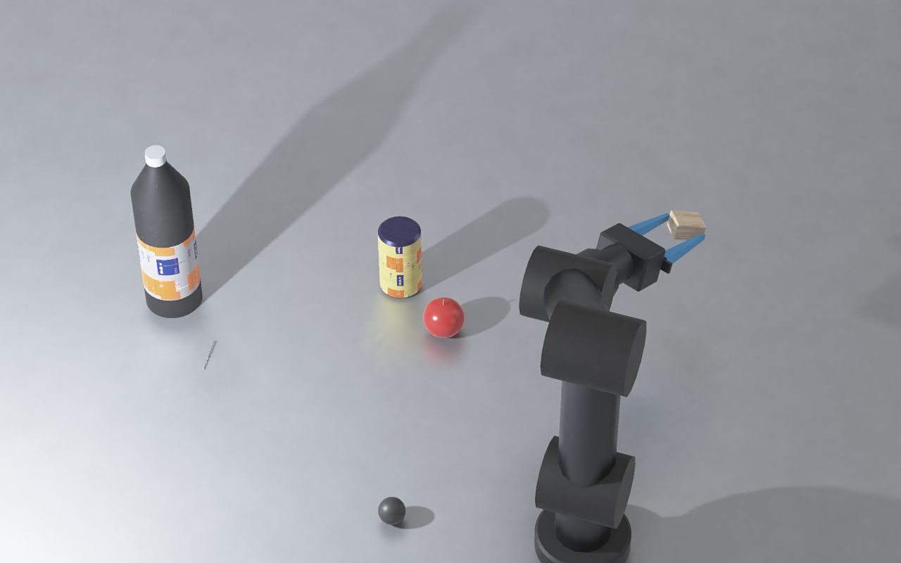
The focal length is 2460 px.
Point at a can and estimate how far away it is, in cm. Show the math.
Location: (400, 257)
Edges: (399, 216), (401, 297)
Size in pixels = sqrt((401 - 399)^2 + (297 - 216)^2) = 81 px
True size: about 13.2 cm
Depth = focal length * true size / size in pixels = 2460 * 13.2 / 81 = 400.9 cm
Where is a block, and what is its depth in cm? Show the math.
Location: (685, 224)
Edges: (666, 224), (705, 227)
Size in pixels = sqrt((705 - 666)^2 + (227 - 224)^2) = 39 px
True size: about 5.8 cm
Depth = focal length * true size / size in pixels = 2460 * 5.8 / 39 = 365.8 cm
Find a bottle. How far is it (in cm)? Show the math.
Location: (166, 237)
Edges: (137, 235), (193, 228)
Size in pixels = sqrt((193 - 137)^2 + (235 - 228)^2) = 56 px
True size: about 8.5 cm
Depth = focal length * true size / size in pixels = 2460 * 8.5 / 56 = 373.4 cm
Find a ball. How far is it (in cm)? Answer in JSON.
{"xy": [391, 510], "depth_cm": 348.6}
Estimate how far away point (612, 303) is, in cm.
380.9
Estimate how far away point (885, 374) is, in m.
3.704
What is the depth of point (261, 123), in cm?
410.0
